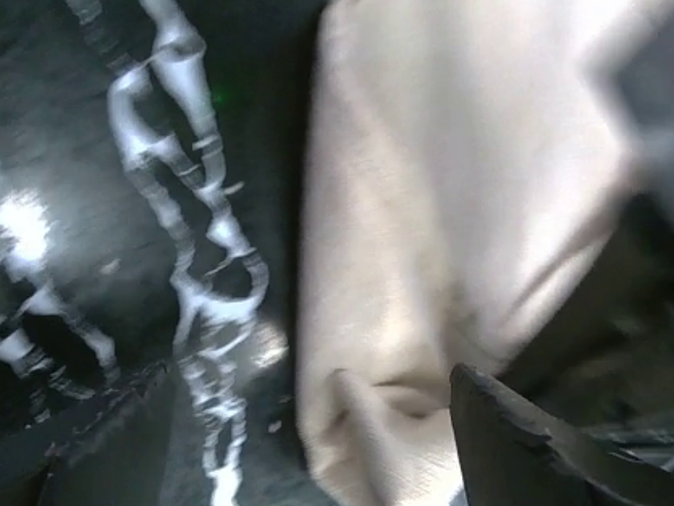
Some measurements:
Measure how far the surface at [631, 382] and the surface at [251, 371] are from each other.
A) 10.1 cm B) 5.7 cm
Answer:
A
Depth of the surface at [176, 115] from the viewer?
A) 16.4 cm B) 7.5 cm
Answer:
A
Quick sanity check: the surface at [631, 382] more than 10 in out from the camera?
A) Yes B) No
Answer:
B
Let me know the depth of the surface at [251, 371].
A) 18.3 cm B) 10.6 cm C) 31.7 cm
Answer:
A
